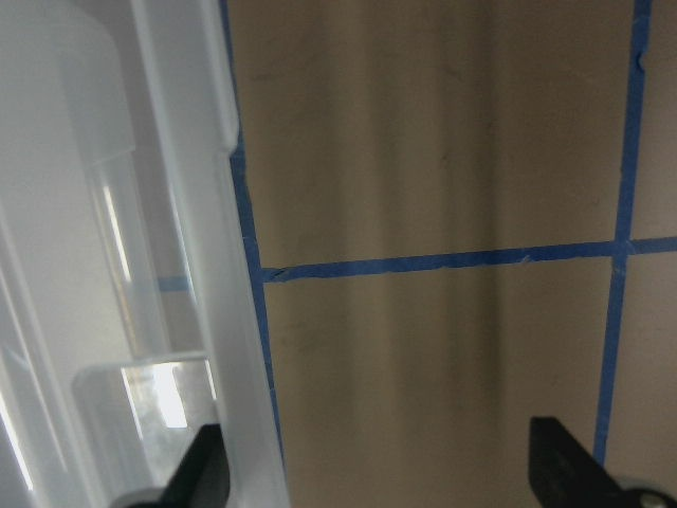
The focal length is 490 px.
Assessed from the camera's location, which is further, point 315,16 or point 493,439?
point 493,439

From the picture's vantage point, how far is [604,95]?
0.950 ft

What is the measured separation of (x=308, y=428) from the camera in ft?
1.158

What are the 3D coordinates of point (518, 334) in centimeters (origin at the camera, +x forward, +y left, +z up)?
(33.5, -12.1, -5.5)

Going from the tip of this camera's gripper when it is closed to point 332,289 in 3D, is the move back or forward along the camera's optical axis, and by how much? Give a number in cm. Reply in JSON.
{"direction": "forward", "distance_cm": 16.2}

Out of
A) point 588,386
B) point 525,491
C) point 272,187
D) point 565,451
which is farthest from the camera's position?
point 525,491

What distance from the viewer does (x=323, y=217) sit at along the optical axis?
1.009ft

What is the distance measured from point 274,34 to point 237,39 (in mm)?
21

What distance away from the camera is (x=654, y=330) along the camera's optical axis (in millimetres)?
336

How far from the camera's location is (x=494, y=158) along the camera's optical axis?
11.78 inches

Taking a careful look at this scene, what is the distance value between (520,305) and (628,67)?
157 millimetres

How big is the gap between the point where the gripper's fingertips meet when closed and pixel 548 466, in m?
0.052

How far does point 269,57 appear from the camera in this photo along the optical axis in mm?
279

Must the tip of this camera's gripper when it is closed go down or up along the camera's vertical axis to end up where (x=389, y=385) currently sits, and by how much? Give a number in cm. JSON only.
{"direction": "down", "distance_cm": 3.5}

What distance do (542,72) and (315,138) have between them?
13.7 centimetres

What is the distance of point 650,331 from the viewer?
33.6cm

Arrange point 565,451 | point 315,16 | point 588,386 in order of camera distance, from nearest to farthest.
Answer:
point 565,451 → point 315,16 → point 588,386

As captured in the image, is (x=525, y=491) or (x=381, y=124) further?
(x=525, y=491)

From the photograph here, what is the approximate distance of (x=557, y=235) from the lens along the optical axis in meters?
0.315

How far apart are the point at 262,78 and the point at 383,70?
69mm

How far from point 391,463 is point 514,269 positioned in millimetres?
169

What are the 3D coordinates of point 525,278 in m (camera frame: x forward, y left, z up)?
(0.323, -0.121, -0.016)

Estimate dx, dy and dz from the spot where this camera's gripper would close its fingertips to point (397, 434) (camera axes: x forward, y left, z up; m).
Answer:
(0.197, -0.029, -0.073)

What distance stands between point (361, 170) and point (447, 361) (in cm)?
14.5

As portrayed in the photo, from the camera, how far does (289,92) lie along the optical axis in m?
0.285

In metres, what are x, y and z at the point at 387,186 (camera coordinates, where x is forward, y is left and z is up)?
(0.303, -0.029, 0.041)
